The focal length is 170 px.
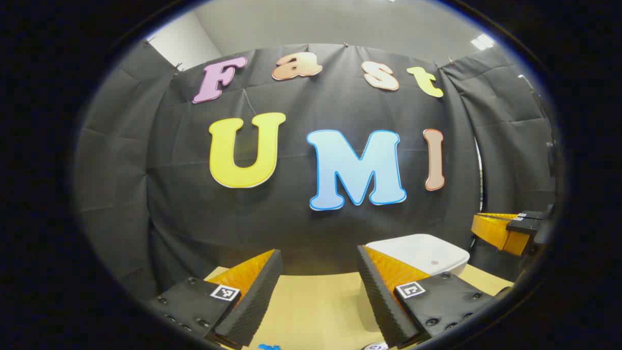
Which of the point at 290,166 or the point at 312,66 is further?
the point at 312,66

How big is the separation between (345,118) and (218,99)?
2.406 ft

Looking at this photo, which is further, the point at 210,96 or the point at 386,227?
the point at 210,96

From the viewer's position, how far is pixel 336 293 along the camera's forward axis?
1.371ft

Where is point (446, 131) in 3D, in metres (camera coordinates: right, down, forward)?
(0.802, -0.293, 0.685)

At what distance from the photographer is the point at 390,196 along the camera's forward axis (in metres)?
0.605

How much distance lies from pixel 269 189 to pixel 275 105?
1.568 ft

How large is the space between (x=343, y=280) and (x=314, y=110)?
86.2 centimetres

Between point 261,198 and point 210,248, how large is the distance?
1.347 ft

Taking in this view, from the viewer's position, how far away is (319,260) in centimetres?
58.7

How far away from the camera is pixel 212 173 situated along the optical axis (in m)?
0.625

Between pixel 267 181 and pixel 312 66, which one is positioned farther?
pixel 312 66

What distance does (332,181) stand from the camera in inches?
24.12

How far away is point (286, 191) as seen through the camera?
2.018 ft

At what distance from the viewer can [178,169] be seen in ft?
2.059

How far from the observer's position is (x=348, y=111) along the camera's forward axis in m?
0.729

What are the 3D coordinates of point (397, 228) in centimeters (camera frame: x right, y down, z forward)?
(36.9, 26.5, 59.5)

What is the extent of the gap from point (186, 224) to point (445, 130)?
5.046 ft

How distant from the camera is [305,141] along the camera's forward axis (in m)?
0.685

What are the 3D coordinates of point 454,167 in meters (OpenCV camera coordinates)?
(0.782, -0.044, 0.625)

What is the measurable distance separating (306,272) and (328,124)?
0.760 meters
